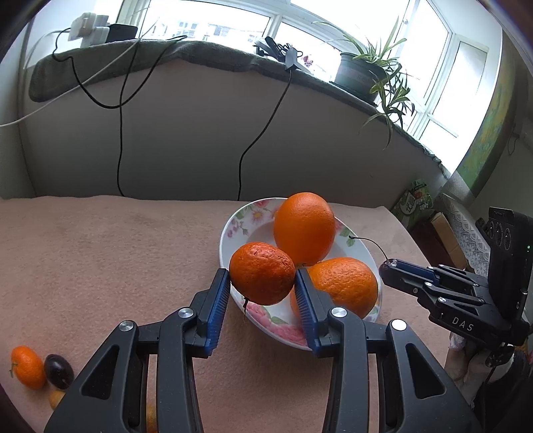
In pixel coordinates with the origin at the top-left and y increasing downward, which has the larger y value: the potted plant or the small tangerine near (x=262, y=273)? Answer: the small tangerine
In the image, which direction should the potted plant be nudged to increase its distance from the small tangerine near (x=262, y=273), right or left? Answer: right
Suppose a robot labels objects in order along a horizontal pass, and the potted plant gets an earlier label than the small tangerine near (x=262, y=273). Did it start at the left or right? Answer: right
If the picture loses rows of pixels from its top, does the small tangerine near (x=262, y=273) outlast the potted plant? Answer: yes
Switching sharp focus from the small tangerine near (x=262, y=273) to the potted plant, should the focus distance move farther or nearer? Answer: farther
